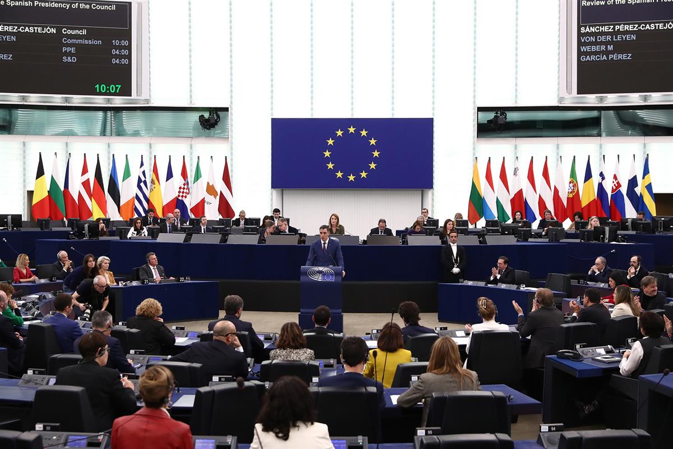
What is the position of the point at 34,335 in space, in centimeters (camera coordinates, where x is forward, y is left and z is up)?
(719, 312, -114)

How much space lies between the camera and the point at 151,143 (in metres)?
24.9

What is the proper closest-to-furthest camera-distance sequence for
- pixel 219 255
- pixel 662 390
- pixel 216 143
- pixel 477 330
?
1. pixel 662 390
2. pixel 477 330
3. pixel 219 255
4. pixel 216 143

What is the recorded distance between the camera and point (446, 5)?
2389 cm

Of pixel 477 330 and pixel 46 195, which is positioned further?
pixel 46 195

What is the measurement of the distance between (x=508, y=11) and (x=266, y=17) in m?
8.40

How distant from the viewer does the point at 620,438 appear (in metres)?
3.42

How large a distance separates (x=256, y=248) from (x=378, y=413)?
9.80 meters

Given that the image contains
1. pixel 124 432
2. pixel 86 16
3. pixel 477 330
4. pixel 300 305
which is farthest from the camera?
pixel 86 16

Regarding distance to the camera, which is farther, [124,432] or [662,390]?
[662,390]

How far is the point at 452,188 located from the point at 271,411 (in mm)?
21381

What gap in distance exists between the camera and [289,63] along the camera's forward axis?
24125 millimetres

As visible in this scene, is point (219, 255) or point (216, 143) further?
point (216, 143)

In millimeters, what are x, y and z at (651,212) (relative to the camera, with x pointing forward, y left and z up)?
(20312, -9196, 336)

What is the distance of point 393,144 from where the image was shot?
23078 millimetres

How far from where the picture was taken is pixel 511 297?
1189 cm

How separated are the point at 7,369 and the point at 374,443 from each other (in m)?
4.42

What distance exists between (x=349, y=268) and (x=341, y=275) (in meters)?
2.52

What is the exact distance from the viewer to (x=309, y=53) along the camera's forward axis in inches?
949

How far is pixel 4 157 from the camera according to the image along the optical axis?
80.9ft

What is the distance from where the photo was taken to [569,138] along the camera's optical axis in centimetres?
2448

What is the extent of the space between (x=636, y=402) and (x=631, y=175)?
15815 millimetres
